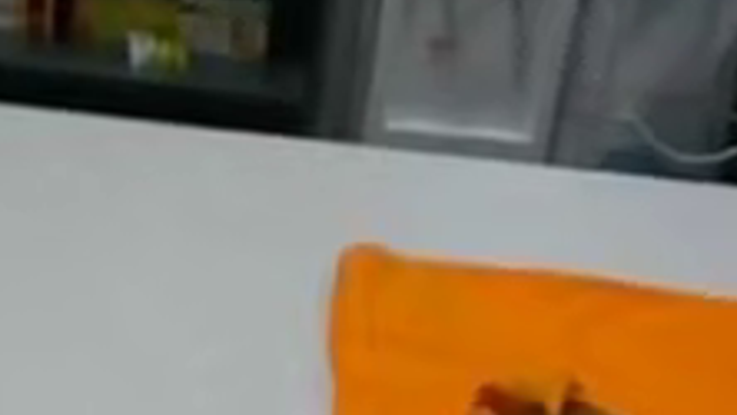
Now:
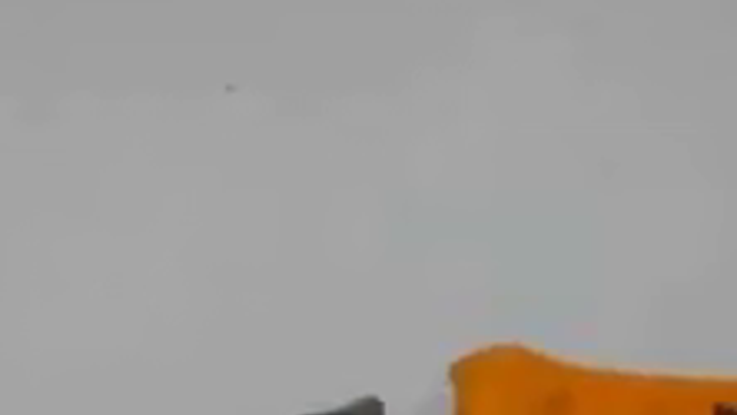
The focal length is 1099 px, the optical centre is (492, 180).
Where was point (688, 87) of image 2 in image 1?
[557, 246]
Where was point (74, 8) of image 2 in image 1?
[150, 179]
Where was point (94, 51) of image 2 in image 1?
[164, 205]
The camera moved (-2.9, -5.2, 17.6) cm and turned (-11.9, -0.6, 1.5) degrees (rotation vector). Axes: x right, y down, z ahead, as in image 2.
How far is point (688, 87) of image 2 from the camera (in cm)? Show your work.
In image 1: (557, 246)
Lens distortion: small
Without the rotation = (557, 246) rotated by (11.9, 0.6, -1.5) degrees = (568, 15)
Disparity in x = 568 − 688 = -120 px
Pixels from centre = 568 − 492 = 76 px
Depth = (focal length × move right − pixels from centre × move ahead) ÷ disparity = (1099 × (-2.9) − 76 × 17.6) ÷ (-120) = (-3187.1 − 1337.6) ÷ (-120) = -4524.7 ÷ (-120) = 37.7 cm
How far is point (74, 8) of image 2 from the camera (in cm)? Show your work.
In image 1: (150, 179)
Lens distortion: small
Without the rotation = (150, 179) rotated by (11.9, 0.6, -1.5) degrees = (153, -43)
Disparity in x = 153 − 74 = 79 px
Pixels from centre = 153 − 492 = -339 px
Depth = (focal length × move right − pixels from centre × move ahead) ÷ disparity = (1099 × (-2.9) − (-339) × 17.6) ÷ 79 = (-3187.1 − (-5966.4)) ÷ 79 = 2779.3 ÷ 79 = 35.2 cm
